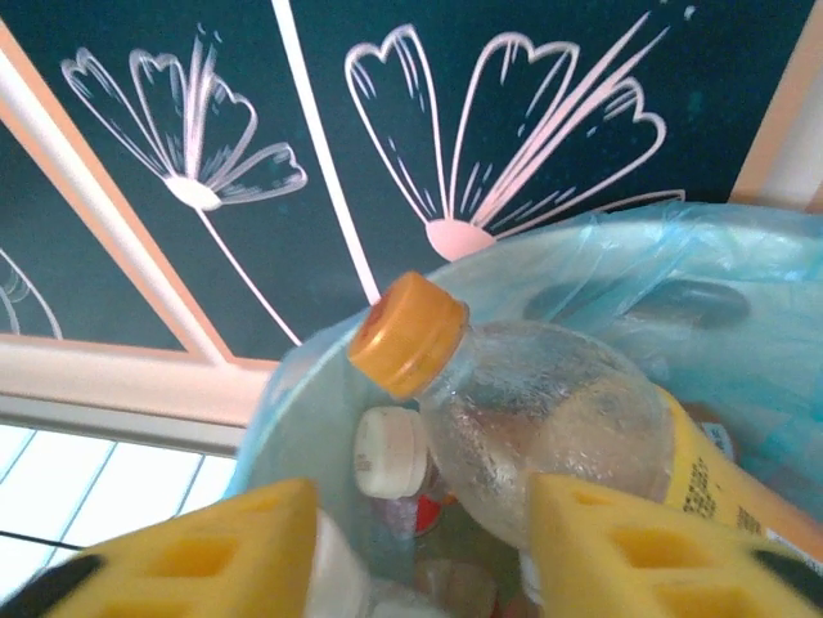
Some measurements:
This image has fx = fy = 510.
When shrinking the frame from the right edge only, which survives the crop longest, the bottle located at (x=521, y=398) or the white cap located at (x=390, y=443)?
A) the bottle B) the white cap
B

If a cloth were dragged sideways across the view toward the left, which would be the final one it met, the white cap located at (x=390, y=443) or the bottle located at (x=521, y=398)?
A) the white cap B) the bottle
A

